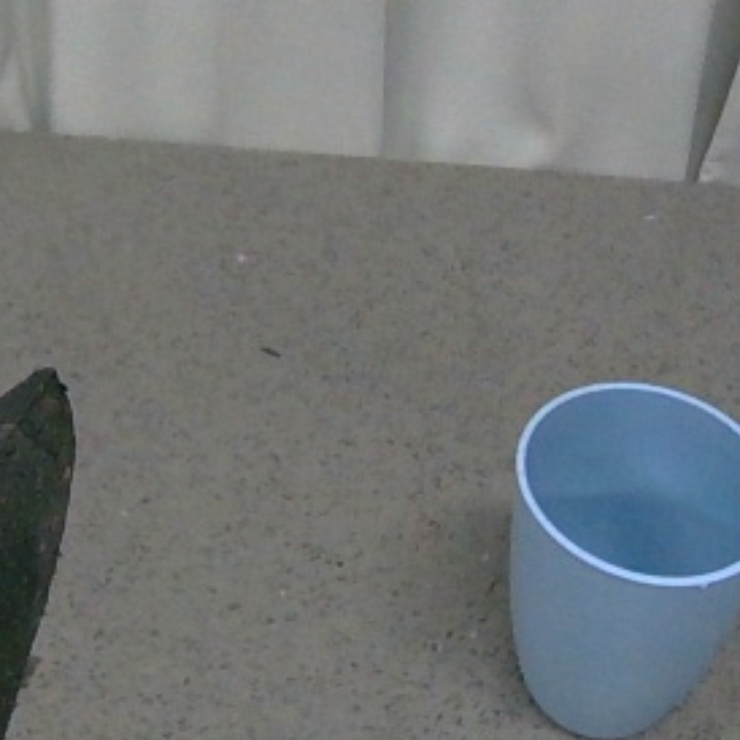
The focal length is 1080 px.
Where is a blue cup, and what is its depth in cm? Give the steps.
Location: (646, 519)
Opposite edges: (633, 732), (655, 387)
Size in the image = sqrt((655 - 633)^2 + (732 - 387)^2) = 346 px
True size: about 11.4 cm
Distance = focal length * true size / size in the image = 1080 * 11.4 / 346 = 35.6 cm
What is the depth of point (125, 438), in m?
0.46
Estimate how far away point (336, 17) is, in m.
0.61
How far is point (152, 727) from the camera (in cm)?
35.7
